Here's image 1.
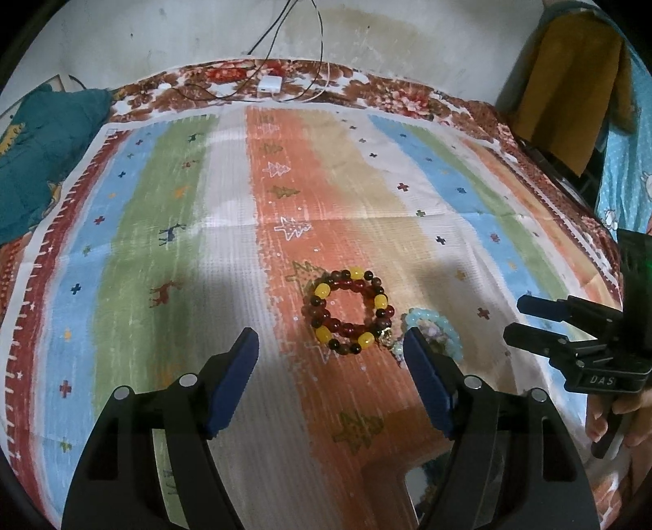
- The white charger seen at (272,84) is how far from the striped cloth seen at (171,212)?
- 59.2 cm
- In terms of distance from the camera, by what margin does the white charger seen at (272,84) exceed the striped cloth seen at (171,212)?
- 33.3 cm
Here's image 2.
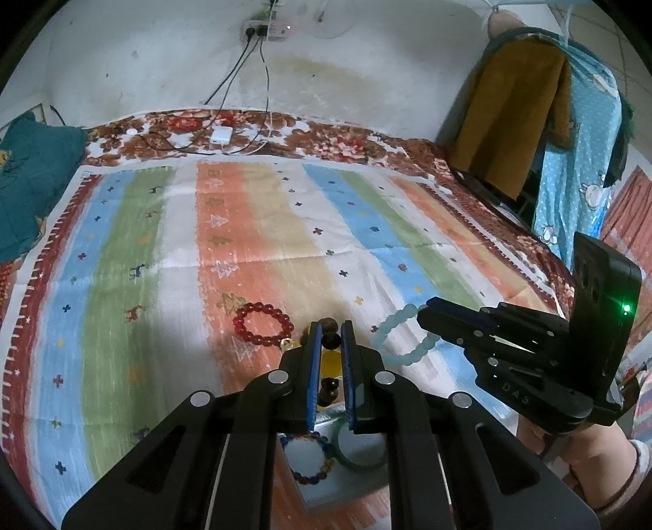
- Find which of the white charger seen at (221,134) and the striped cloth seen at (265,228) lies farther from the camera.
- the white charger
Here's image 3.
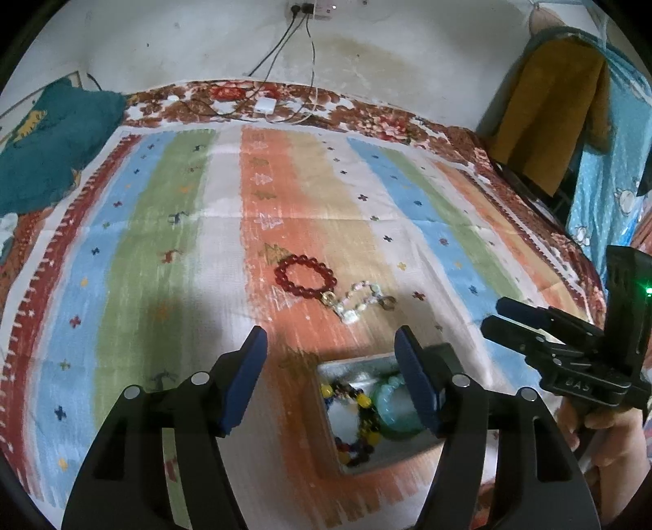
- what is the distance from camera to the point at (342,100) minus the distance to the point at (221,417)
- 77.3 cm
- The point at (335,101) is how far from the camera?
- 81.8 cm
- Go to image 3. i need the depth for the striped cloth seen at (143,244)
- 26.9 cm
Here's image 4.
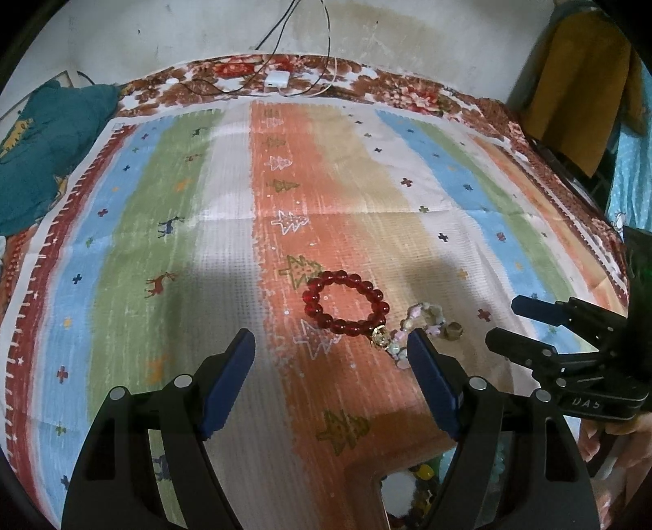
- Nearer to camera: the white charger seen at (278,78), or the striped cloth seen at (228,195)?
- the striped cloth
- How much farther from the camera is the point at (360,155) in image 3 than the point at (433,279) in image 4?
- 36.9 cm
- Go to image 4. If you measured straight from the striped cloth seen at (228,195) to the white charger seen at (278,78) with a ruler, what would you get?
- 56.9 cm
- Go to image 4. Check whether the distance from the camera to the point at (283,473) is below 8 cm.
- nope
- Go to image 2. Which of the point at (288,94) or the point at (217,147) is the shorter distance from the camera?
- the point at (217,147)
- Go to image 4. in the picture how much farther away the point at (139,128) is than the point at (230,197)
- 9.4 cm
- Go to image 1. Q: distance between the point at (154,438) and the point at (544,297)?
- 52.9 cm
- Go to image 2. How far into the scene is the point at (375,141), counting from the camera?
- 103.4 cm
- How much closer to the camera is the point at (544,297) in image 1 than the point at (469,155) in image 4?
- 22.2 cm
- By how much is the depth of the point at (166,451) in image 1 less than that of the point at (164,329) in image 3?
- 9.5 cm
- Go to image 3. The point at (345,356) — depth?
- 25.4 cm
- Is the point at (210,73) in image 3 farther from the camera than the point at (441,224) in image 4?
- yep
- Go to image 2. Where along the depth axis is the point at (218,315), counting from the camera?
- 29.9 cm
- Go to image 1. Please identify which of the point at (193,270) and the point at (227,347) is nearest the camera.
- the point at (227,347)
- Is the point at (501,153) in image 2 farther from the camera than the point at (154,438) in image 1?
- yep
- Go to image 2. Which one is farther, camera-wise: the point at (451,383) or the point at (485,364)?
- the point at (451,383)
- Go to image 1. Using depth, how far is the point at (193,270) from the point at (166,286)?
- 3.3 cm
